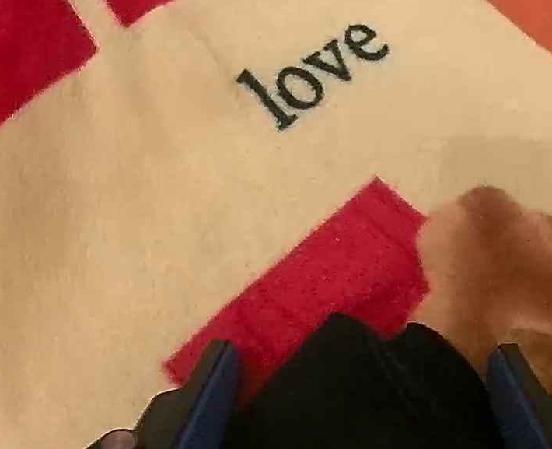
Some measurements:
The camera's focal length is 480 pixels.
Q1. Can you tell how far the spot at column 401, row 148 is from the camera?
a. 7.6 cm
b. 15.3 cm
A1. b

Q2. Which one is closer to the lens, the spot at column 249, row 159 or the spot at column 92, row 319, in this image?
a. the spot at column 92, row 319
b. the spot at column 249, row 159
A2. a

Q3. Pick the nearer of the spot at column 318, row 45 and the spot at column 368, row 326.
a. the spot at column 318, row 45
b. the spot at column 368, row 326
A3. b

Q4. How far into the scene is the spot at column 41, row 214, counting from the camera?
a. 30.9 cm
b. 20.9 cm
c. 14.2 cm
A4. c

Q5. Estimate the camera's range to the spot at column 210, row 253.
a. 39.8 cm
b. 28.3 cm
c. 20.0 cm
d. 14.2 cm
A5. d

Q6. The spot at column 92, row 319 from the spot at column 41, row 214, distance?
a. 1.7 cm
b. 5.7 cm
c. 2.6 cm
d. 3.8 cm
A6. d

